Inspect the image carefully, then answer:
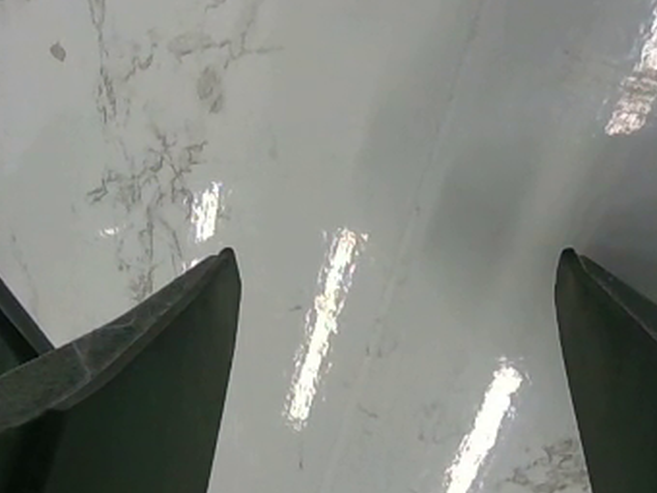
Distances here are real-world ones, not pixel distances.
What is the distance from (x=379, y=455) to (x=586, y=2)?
0.132 metres

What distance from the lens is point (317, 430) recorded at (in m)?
0.227

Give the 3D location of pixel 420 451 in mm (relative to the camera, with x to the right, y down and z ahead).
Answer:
(24, 52, 197)

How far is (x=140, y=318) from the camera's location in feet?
0.379

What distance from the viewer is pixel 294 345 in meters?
0.224

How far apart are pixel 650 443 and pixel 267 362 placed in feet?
0.502

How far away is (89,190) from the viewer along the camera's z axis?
29.2 centimetres

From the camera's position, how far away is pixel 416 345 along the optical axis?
0.188m

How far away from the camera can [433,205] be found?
0.171 metres

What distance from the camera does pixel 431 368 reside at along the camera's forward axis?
18.6cm

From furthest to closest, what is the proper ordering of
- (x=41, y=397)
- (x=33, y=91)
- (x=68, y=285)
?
(x=68, y=285), (x=33, y=91), (x=41, y=397)

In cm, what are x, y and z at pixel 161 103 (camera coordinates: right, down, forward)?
(-5.2, -4.5, 24.2)

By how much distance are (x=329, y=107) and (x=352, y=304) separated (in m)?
0.052

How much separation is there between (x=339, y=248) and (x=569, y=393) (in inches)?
2.73

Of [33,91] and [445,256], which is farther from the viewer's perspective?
[33,91]

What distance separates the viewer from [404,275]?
0.604 ft

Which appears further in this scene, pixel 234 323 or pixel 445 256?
pixel 445 256

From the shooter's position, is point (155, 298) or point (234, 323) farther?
point (234, 323)

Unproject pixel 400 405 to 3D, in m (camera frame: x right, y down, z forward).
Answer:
(0.019, 0.040, 0.198)

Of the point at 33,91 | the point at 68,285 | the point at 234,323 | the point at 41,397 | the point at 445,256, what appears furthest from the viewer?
the point at 68,285

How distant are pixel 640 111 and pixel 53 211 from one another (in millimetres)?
255

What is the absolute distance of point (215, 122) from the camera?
223mm

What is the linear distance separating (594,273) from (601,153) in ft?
0.078
